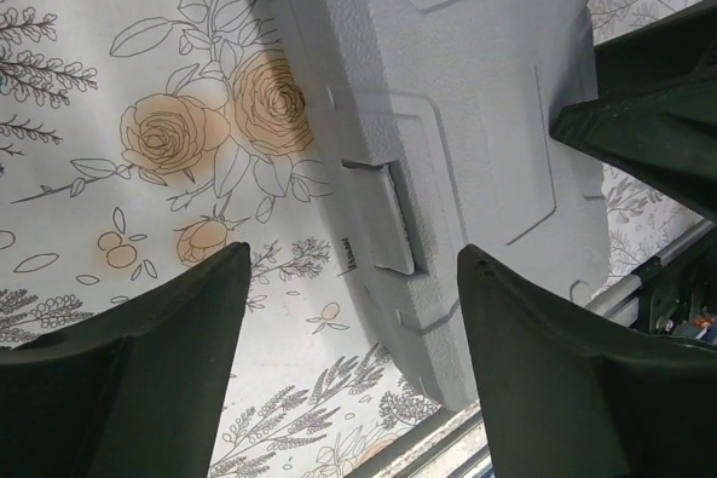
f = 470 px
(1) Printing this photo line by line beginning at the top, would the latch start printing later than the lid?
(A) yes (B) no
Solution: (A)
(2) Sweeping a ruler's edge bottom-to-top across the picture, which object does it meet first, the lid or the latch?
(A) the latch (B) the lid
Solution: (A)
